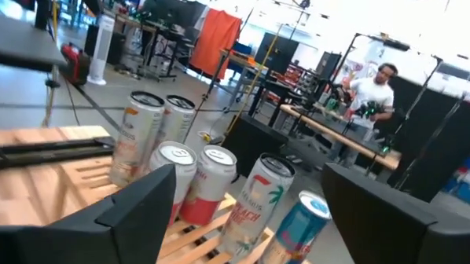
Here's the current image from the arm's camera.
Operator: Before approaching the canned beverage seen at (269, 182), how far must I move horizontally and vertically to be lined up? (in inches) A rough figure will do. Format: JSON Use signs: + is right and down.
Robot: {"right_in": 2, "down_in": 5}
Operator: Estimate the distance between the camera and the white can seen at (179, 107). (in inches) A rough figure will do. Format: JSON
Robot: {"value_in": 17}
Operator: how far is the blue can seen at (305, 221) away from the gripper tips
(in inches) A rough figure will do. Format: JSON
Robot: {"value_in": 10}
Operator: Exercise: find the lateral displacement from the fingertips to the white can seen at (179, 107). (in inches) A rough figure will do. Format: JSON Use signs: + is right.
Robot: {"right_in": -4}
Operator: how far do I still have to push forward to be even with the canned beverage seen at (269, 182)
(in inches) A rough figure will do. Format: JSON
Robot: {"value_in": 8}
